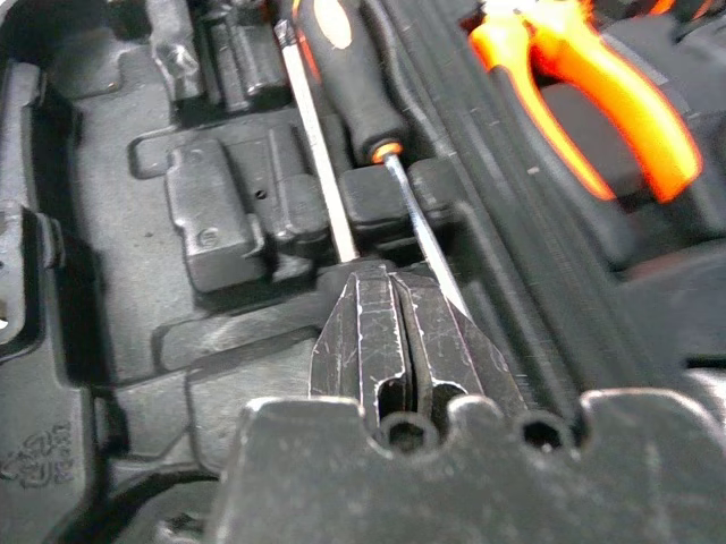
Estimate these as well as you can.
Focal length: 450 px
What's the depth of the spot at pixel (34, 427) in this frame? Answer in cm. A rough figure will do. 10 centimetres.
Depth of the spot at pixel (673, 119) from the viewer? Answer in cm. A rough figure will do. 13 centimetres.
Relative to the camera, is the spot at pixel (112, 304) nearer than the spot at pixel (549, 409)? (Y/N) N.
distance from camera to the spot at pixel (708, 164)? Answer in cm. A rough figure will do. 13 centimetres.
